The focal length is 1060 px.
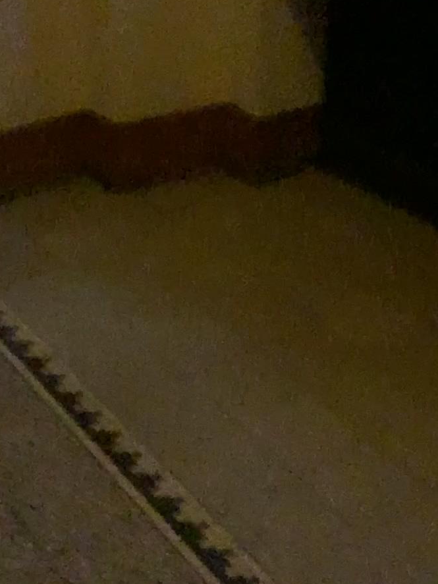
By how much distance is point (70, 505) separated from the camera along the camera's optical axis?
6.91 ft

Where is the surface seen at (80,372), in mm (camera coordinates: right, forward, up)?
(-316, 2472, -181)

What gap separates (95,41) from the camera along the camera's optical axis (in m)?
3.16

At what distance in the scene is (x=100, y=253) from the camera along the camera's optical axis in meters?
2.93

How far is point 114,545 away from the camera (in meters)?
2.02

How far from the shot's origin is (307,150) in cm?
334

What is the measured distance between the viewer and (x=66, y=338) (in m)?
2.59

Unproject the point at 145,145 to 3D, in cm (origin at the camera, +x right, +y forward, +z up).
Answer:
(-23, 329, 46)

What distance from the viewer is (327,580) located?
1951 mm

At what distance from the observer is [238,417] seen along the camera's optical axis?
2.34m

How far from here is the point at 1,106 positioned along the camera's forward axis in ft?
10.3
